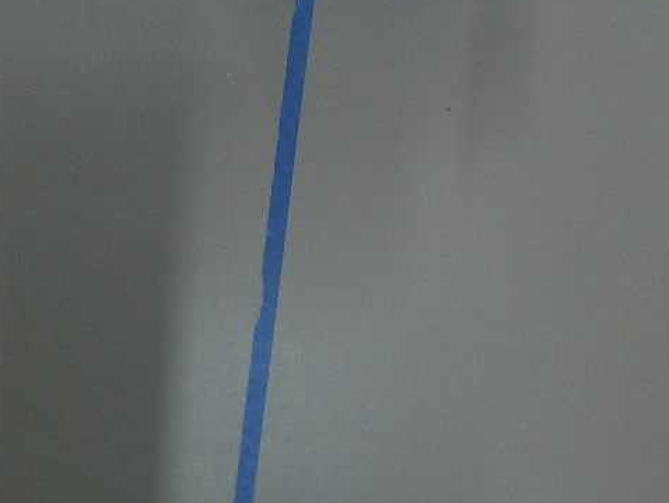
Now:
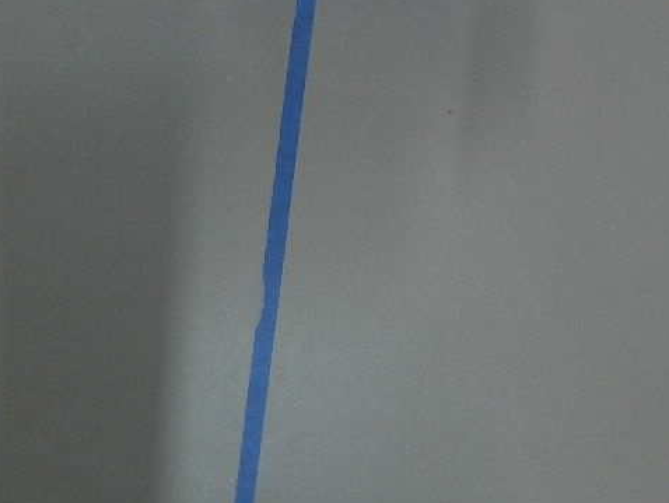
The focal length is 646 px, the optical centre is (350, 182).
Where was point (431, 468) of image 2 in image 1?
[431, 466]
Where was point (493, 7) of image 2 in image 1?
[493, 4]
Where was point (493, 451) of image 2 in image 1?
[493, 449]
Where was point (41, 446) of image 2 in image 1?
[39, 444]
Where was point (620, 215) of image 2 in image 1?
[621, 212]
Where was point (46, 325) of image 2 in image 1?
[45, 323]
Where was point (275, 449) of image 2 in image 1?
[274, 447]
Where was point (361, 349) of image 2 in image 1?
[361, 347]
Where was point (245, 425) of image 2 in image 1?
[244, 423]
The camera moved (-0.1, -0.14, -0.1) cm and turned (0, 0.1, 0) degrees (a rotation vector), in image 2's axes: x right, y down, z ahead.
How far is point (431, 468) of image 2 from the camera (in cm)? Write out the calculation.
In image 1: (431, 466)
Lens distortion: small
With the camera's turn undone = (431, 466) rotated by (0, -0.1, 0) degrees = (430, 466)
Disparity in y = 466 − 468 = -2 px, too small to triangulate
Depth ≈ 35.2 cm
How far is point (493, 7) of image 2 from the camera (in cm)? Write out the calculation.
In image 1: (493, 4)
Lens distortion: small
With the camera's turn undone = (493, 4) rotated by (0, -0.1, 0) degrees = (492, 4)
Disparity in y = 4 − 7 = -3 px, too small to triangulate
Depth ≈ 34.0 cm
